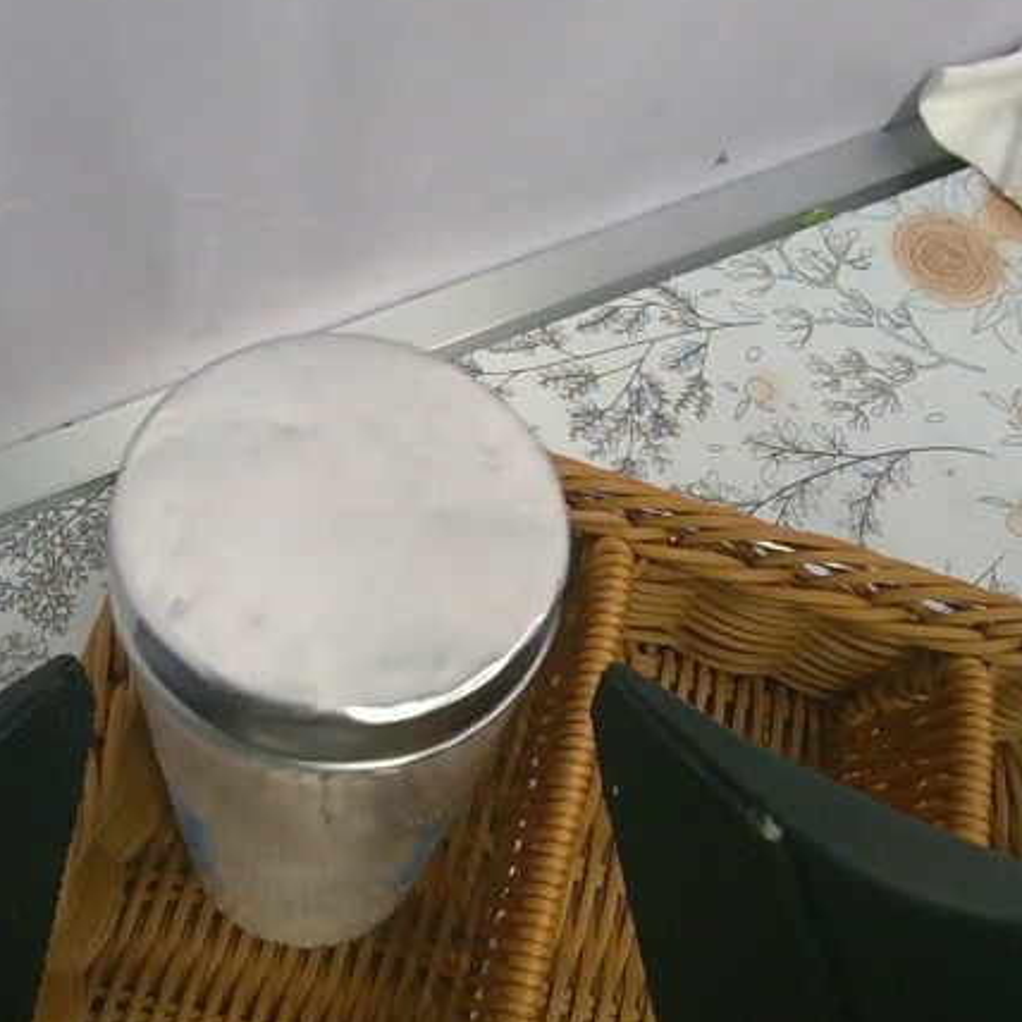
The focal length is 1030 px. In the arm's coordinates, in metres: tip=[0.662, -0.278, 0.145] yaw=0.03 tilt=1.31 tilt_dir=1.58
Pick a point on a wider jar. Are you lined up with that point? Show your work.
Wider jar: at (337, 514)
Spot straight below the gripper: (345, 677)
Gap right in the image: about -0.004 m
Gap up in the image: about 0.010 m
Image right, in the arm's axes = (cos(yaw), sin(yaw)) = (cos(0.03), sin(0.03)) = (1.000, 0.030)
Image up, in the arm's axes = (-sin(yaw), cos(yaw)) = (-0.030, 1.000)
Move = gap right * image right + gap up * image up = -0.004 * (1.000, 0.030) + 0.010 * (-0.030, 1.000) = (-0.004, 0.010) m
New position = tip + move = (0.662, -0.278) + (-0.004, 0.010) = (0.658, -0.268) m
Length of the move = sqrt((-0.004)^2 + 0.010^2) = 0.011 m
Lined up (within 0.02 m)? 0.011 < 0.02, so yes
